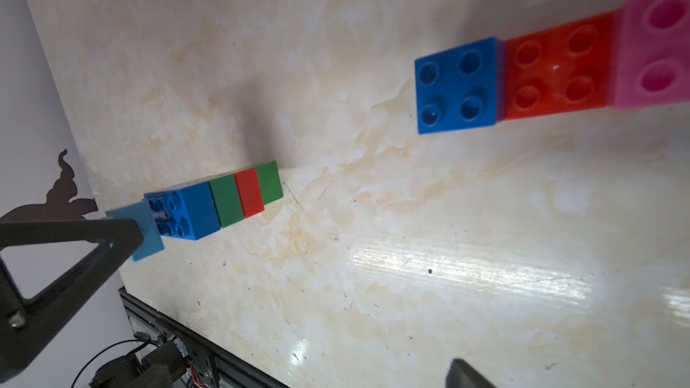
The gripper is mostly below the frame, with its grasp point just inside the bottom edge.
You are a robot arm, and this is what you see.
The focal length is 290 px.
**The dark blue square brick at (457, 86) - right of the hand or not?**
Yep.

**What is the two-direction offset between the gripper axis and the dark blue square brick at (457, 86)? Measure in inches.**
2.4 in to the right, 3.2 in up.

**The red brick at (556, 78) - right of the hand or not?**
Yep.

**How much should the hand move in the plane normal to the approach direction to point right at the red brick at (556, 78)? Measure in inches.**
3.9 in to the right, 3.3 in up.

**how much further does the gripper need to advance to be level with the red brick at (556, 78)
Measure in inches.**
2.6 in.

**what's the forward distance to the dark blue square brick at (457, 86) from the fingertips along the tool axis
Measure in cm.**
6.9 cm.

